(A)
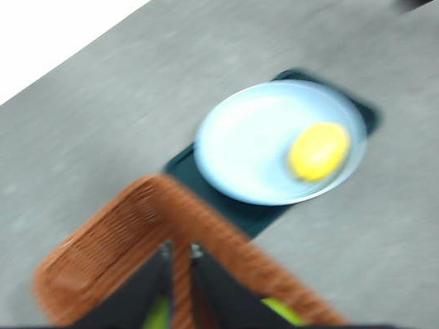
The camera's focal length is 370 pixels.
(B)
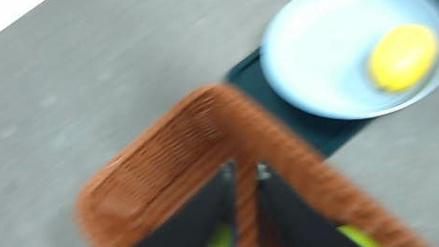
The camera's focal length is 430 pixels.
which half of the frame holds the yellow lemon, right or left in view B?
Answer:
Right.
